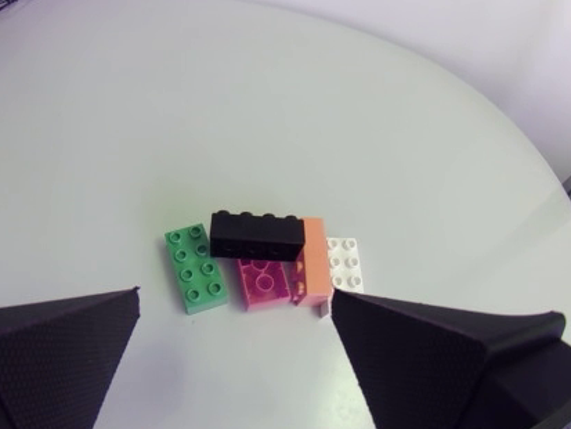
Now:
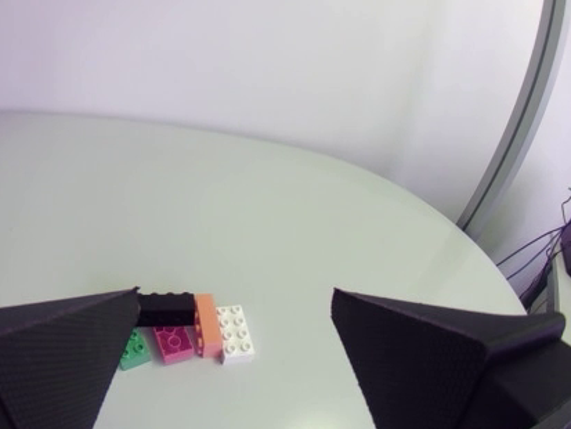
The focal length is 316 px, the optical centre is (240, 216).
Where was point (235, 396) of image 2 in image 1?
[330, 363]
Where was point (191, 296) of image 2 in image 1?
[299, 223]
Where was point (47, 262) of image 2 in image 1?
[101, 156]
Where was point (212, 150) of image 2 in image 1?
[314, 36]
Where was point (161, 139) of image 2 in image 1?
[252, 18]
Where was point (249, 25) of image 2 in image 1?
out of view
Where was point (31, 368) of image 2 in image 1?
on the gripper
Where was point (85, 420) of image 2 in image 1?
on the gripper
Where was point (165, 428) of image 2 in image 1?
[235, 399]
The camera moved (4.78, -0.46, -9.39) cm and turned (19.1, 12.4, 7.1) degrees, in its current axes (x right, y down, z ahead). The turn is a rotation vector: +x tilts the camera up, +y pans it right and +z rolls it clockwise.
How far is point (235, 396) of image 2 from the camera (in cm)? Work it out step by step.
In image 1: (330, 363)
Lens distortion: too large to triangulate
Depth ~ 27.3 cm
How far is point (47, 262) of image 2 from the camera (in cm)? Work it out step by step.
In image 1: (101, 156)
Lens distortion: too large to triangulate
Depth ~ 35.8 cm
